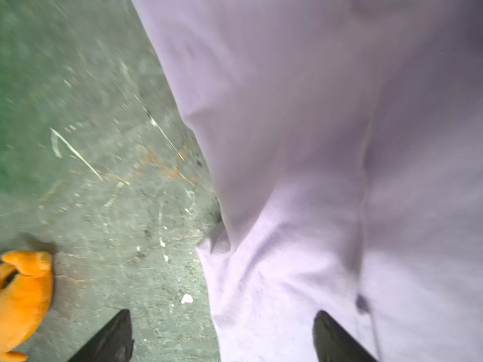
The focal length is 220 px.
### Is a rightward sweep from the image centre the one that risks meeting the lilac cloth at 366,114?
yes

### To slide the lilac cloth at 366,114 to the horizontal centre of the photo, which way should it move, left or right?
left

